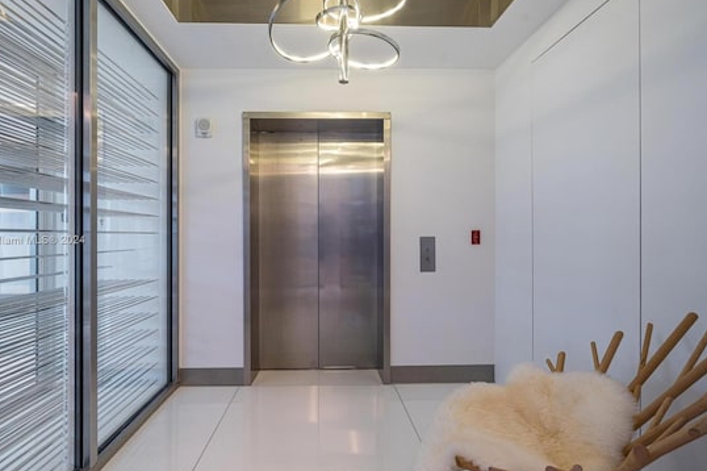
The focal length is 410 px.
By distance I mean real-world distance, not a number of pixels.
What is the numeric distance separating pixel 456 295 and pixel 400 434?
1232mm

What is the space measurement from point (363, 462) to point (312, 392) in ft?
3.38

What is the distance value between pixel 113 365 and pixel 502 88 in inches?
128

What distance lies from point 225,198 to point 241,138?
19.0 inches

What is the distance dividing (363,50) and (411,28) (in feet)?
1.43

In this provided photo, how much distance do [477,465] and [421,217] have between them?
2182mm

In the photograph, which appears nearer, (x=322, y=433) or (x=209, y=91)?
(x=322, y=433)

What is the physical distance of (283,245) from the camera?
11.7 ft

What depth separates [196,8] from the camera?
2441 millimetres

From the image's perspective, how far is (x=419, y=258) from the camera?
3.27 metres

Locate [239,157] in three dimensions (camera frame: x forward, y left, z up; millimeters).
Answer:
(3176, 900, 615)

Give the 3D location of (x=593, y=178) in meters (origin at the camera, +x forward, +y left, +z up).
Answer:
(2.12, -1.21, 0.29)

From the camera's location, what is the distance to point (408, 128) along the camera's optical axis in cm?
327

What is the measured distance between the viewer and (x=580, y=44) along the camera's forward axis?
2.22m

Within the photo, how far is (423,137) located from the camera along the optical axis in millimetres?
3280

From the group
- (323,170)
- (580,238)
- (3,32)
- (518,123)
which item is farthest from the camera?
(323,170)

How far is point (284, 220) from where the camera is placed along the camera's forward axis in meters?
3.54

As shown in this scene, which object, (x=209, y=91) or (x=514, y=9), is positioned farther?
(x=209, y=91)

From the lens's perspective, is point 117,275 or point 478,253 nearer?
point 117,275

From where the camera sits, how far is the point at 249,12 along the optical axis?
2479 millimetres

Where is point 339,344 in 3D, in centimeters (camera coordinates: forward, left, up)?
(361, 13, -97)

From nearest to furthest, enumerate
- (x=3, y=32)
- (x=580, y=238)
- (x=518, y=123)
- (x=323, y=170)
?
1. (x=3, y=32)
2. (x=580, y=238)
3. (x=518, y=123)
4. (x=323, y=170)

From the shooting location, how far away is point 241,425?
100 inches
